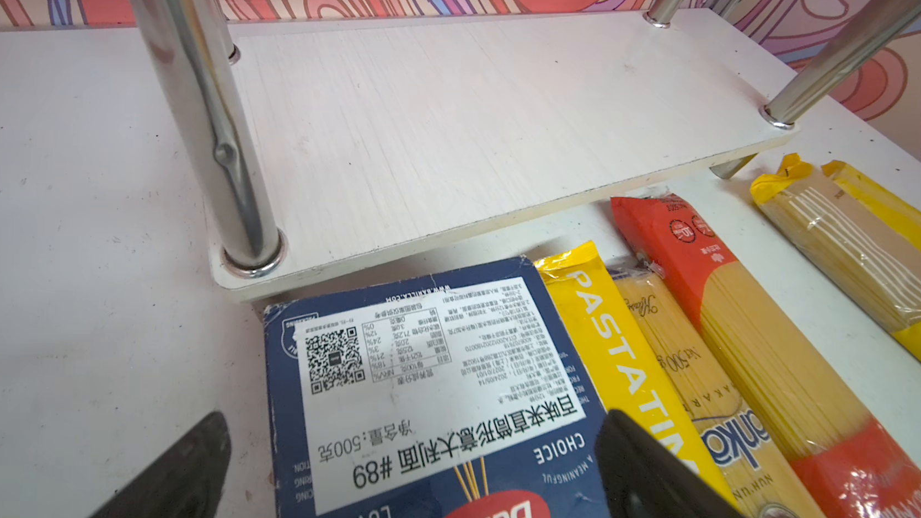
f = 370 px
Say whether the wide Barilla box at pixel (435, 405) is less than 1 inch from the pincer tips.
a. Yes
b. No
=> b.
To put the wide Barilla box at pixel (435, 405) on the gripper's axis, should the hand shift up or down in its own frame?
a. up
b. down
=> b.
